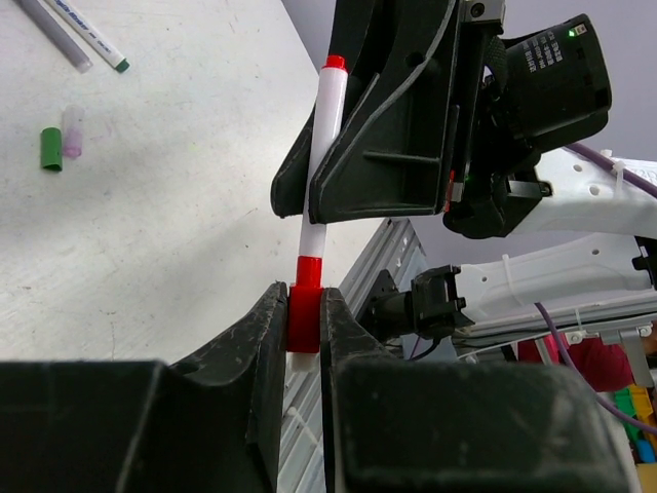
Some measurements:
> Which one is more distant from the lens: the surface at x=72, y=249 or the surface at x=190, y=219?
The surface at x=190, y=219
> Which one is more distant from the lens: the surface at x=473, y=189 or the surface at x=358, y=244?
The surface at x=358, y=244
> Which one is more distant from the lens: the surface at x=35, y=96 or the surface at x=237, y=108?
The surface at x=237, y=108
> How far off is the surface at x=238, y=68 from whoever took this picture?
52 cm
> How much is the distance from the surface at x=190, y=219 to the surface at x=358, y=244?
33 cm
